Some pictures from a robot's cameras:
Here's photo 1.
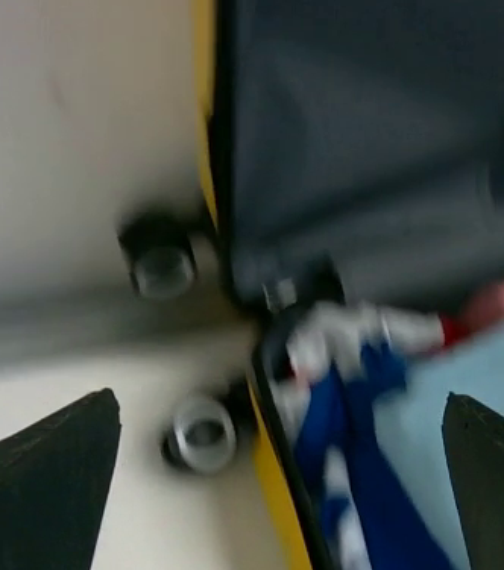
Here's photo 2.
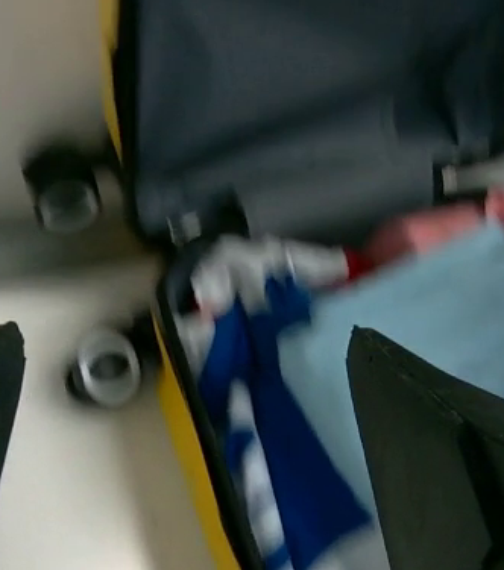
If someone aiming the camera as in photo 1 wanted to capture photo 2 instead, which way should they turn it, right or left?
right
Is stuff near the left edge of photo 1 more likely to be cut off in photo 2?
yes
